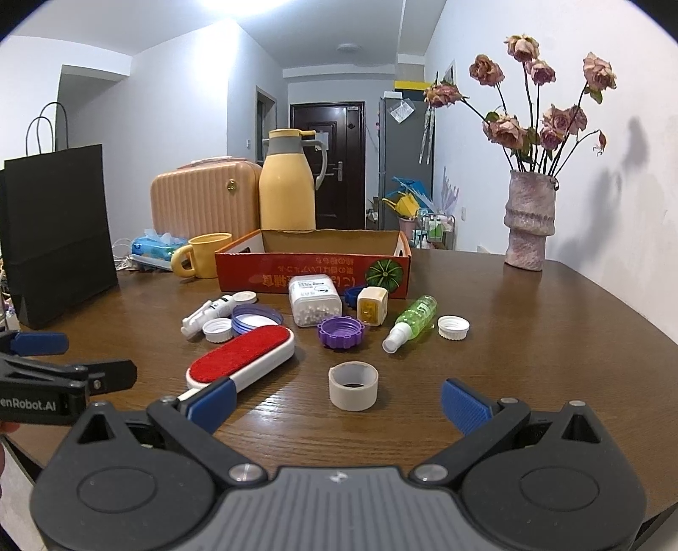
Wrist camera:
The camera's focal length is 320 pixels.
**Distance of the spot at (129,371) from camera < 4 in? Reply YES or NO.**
NO.

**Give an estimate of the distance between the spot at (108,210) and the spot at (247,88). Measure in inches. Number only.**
83.5

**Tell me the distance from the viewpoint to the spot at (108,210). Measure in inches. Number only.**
112.5

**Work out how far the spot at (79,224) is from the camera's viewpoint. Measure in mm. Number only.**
460

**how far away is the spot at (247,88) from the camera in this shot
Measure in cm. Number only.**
275.2

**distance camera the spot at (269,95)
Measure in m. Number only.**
3.424

